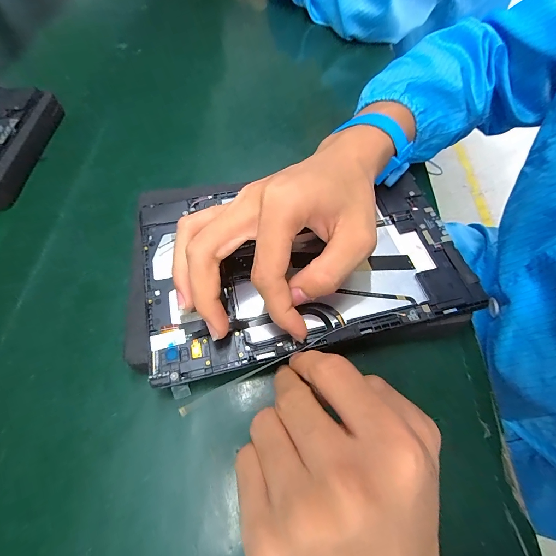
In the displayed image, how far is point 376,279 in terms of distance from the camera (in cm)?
23.6

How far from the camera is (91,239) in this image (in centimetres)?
27.2

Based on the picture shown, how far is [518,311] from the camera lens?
0.876 ft

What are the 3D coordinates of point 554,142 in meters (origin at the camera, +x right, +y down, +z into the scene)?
(0.226, -0.111, 0.254)

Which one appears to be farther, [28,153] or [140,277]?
[28,153]

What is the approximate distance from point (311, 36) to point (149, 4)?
577mm

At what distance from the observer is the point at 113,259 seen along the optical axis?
266 millimetres

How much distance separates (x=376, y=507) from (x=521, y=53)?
387 millimetres

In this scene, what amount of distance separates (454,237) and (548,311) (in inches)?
7.27

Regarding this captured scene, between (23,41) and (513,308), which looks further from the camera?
(23,41)

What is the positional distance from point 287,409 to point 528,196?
0.279m

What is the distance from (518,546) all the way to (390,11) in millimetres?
562

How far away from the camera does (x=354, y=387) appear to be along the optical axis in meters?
0.138

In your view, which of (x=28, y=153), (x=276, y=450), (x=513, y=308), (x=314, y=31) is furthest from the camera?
(x=314, y=31)

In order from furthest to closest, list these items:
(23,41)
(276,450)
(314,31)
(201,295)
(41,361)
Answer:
(23,41) → (314,31) → (41,361) → (201,295) → (276,450)

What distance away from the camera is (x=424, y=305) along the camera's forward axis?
0.222 m

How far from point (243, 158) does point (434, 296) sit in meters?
0.643

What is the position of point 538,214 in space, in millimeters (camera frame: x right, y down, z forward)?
(218, -53, 259)

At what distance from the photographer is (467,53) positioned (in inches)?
12.02

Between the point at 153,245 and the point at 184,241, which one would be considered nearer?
the point at 184,241

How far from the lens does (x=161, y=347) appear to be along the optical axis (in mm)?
202

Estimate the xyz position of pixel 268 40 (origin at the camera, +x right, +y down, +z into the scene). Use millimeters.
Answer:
(-18, -483, 631)

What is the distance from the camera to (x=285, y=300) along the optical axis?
7.24 inches
